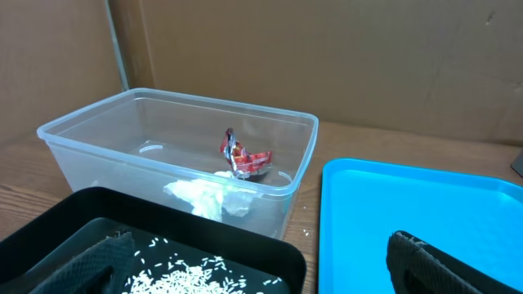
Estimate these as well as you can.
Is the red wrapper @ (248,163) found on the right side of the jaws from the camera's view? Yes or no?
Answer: No.
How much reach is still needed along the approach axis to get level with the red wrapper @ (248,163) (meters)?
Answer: Roughly 0.225 m.
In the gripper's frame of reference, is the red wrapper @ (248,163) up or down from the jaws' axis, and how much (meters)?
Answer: Down 0.096 m.
